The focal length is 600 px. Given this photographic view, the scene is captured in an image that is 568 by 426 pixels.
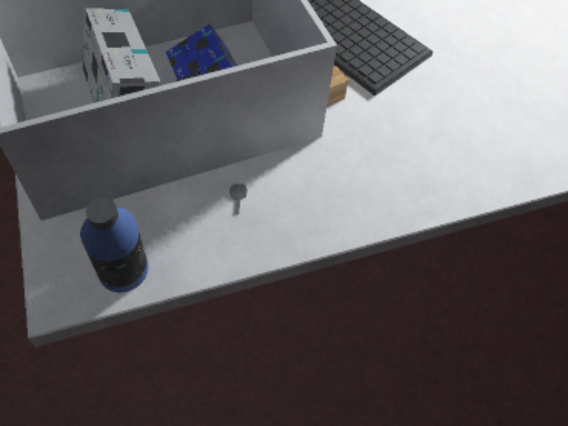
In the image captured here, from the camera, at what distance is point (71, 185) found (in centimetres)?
70.2

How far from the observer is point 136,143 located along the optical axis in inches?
27.01

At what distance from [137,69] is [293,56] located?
191 millimetres

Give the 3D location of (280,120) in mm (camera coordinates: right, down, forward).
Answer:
(-4, -119, 758)

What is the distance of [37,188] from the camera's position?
2.242ft

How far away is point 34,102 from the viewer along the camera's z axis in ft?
2.721

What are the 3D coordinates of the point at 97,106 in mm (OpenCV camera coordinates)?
(-194, -111, 616)

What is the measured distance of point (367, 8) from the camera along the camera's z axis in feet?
3.102

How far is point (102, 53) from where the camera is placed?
0.712 m

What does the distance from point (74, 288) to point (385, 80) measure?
508 mm

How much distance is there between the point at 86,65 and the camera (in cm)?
80.0

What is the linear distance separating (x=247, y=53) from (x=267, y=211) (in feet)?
0.924

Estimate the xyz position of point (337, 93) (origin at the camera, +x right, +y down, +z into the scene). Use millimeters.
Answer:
(76, -171, 840)

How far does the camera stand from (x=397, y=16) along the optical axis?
3.163 ft

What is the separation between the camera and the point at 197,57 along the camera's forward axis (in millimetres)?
792
